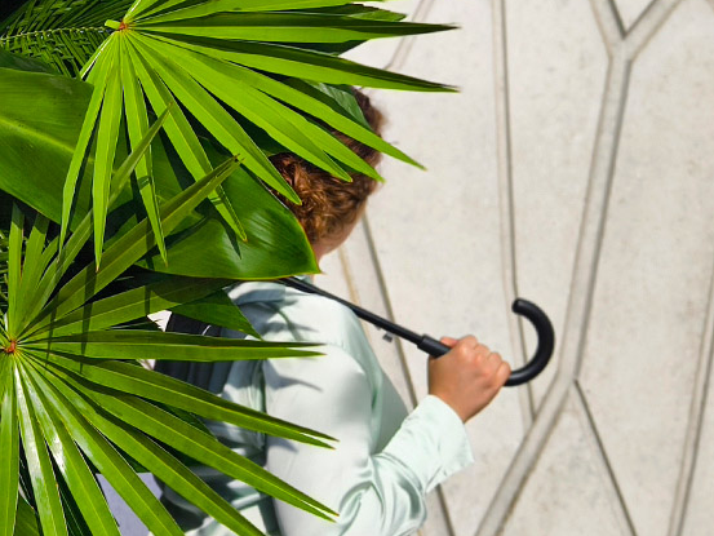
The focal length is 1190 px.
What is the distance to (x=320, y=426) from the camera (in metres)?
1.30

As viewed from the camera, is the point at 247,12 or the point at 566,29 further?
the point at 566,29

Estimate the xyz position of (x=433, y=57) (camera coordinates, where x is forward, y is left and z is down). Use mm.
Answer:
(2349, -142, -403)

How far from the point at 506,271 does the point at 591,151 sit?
281 millimetres

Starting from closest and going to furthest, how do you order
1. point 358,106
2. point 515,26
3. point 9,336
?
point 9,336 < point 358,106 < point 515,26

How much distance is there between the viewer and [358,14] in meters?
1.06

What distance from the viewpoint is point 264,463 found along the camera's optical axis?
1310 millimetres

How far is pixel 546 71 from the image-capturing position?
2380 millimetres

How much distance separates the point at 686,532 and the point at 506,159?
83 cm

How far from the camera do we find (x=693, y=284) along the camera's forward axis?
242 centimetres

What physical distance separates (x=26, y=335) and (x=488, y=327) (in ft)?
4.99

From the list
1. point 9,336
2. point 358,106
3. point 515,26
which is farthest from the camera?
point 515,26

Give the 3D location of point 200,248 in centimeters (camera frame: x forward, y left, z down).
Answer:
(95, 13, -2)

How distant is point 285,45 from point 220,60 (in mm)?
67

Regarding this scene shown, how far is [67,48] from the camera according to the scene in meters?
1.03

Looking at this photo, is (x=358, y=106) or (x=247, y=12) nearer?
(x=247, y=12)

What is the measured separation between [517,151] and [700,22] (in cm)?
41

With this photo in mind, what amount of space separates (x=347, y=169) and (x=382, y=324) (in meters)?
0.24

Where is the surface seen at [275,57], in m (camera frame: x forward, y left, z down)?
(1.03, 0.07, -0.18)

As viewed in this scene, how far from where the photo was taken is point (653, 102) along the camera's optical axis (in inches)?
94.4

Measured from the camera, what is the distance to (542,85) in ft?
7.82

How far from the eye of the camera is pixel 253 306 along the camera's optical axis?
134cm
